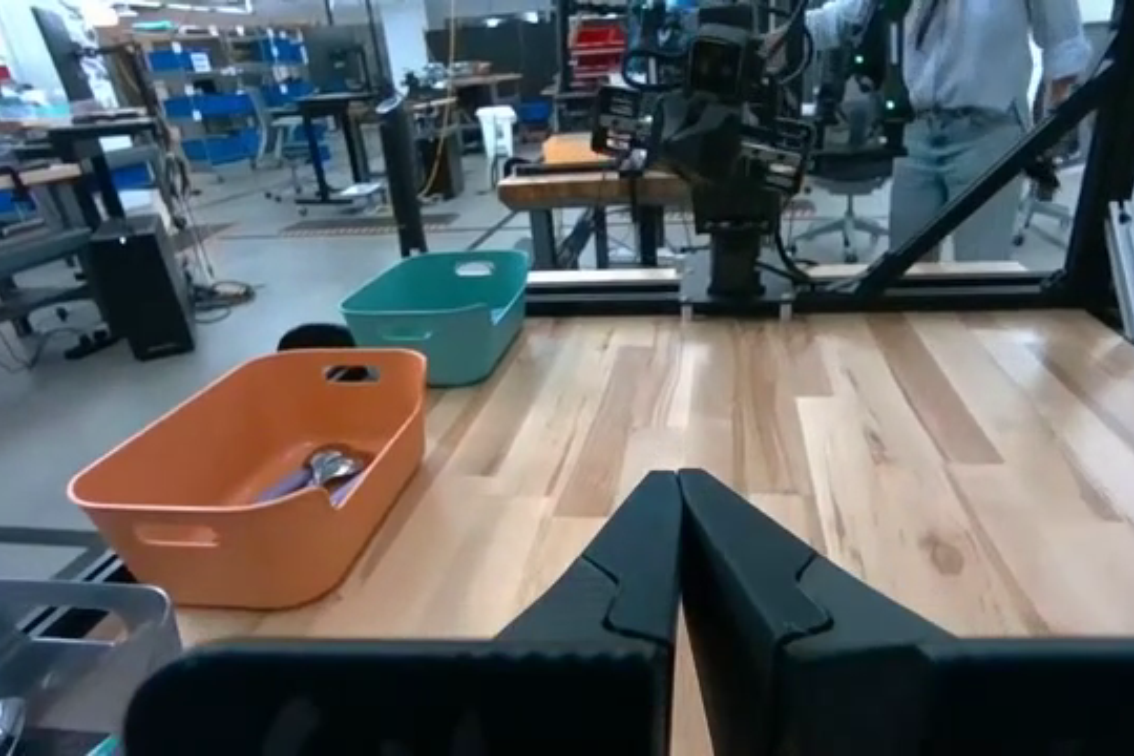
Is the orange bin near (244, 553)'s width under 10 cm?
no

